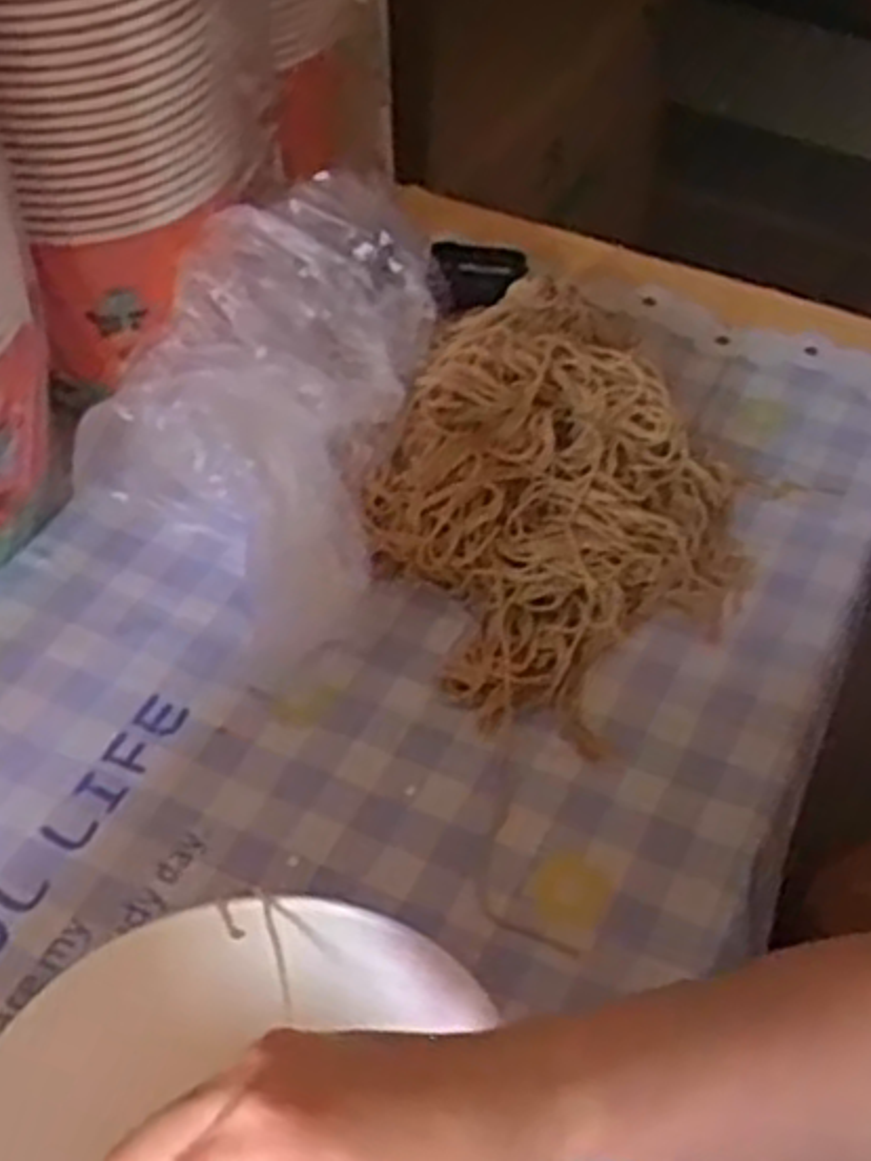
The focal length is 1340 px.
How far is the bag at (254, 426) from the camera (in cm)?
70.9
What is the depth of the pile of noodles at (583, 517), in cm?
70.5
